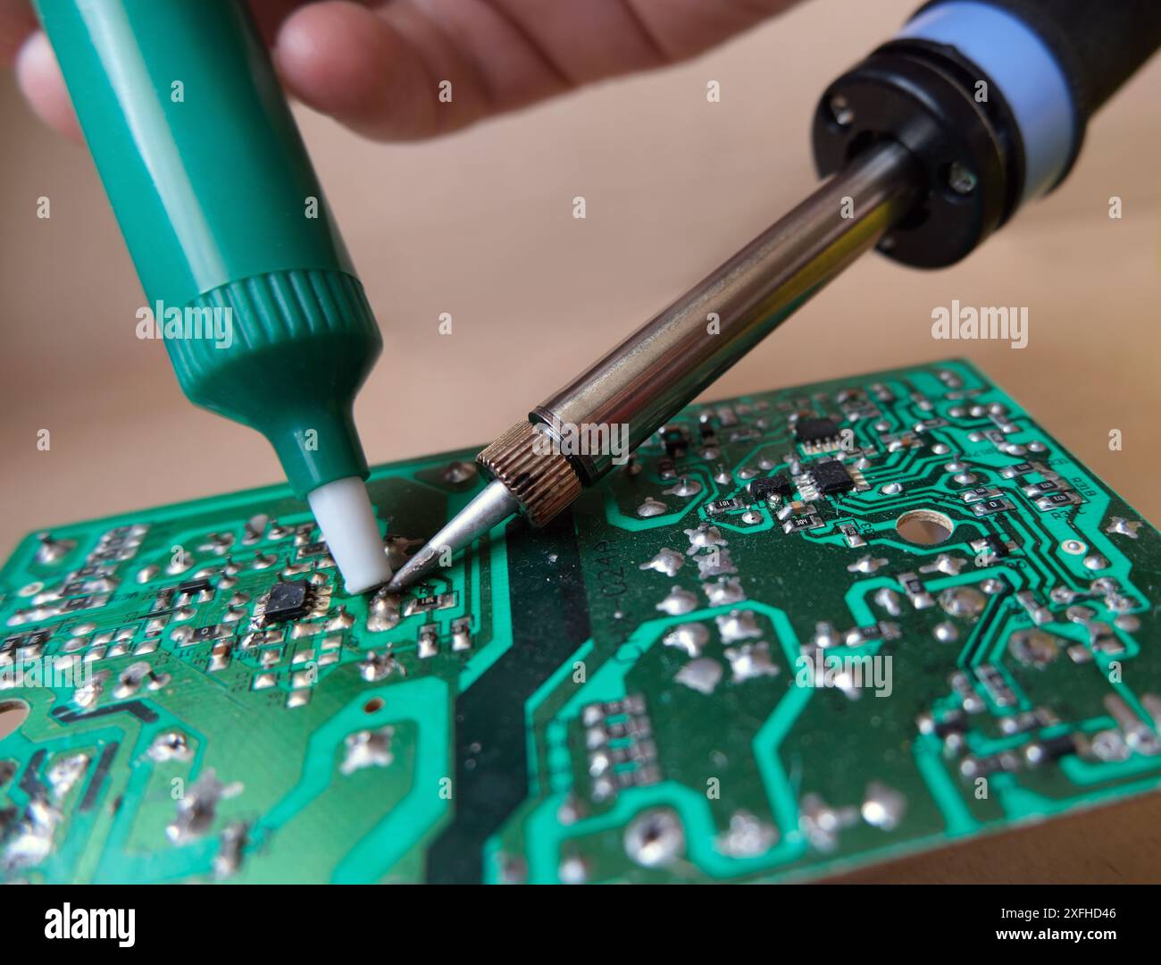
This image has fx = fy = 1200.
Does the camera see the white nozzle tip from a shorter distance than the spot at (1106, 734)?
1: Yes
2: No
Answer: 2
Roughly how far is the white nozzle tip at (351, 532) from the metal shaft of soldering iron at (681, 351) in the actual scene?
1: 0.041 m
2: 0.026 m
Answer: 1
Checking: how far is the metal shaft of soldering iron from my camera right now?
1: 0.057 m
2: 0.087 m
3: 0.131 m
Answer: 3
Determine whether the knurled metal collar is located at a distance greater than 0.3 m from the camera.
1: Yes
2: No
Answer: 2
